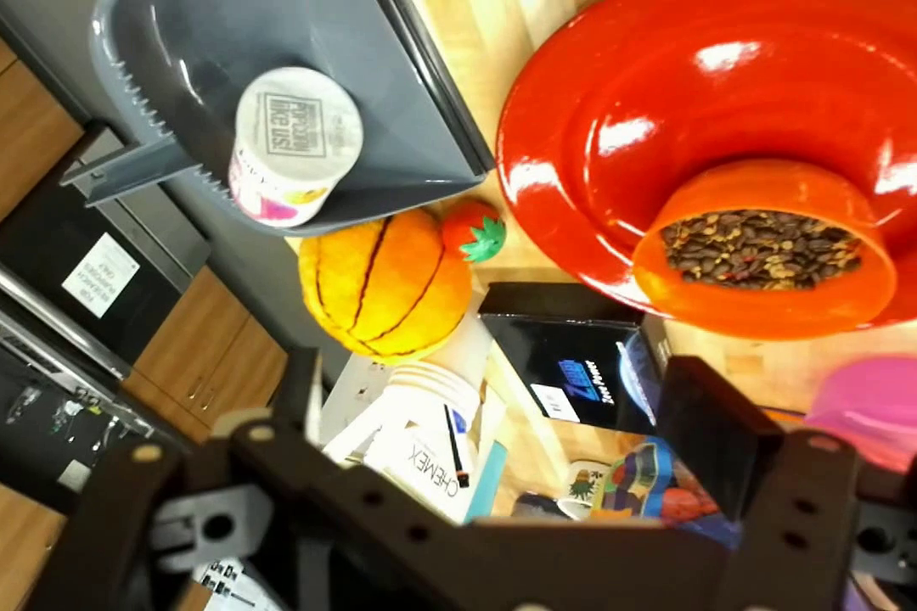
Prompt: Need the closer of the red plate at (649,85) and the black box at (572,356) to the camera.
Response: the red plate

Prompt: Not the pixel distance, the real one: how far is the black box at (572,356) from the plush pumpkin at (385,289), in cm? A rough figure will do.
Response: 18 cm

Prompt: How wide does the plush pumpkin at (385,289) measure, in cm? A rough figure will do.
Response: 12 cm

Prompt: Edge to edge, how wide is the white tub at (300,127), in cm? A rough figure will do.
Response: 8 cm

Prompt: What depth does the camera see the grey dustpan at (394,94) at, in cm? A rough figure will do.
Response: 40 cm

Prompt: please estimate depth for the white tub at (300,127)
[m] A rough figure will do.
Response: 0.38 m

